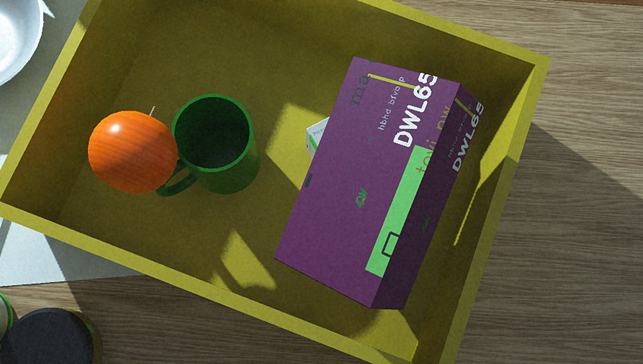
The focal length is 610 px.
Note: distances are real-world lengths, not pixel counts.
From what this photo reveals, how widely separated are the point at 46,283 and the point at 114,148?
0.210 meters

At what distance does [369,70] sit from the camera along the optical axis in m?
0.481

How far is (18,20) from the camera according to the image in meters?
0.657

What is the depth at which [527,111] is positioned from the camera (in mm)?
529

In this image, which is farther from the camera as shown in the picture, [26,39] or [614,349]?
[26,39]

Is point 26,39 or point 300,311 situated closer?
point 300,311

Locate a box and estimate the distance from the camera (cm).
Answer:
(379, 182), 45.8 cm

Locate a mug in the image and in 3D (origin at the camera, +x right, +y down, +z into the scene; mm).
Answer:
[214,145], at (-111, -37, 631)

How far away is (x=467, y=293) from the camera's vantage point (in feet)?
1.618

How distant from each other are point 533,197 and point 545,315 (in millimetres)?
120

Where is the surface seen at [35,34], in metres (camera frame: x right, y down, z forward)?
(-0.298, -0.154, 0.637)

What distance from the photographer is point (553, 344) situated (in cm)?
60.5

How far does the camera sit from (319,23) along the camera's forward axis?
61.7cm

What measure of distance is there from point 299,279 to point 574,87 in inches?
14.24

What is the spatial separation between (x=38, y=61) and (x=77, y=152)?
12.7cm

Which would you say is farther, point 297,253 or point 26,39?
point 26,39

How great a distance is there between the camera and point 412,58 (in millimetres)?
612

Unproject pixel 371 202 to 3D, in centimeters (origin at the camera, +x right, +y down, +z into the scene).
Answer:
(3.8, 1.5, 45.8)

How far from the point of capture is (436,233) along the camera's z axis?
62.1 centimetres
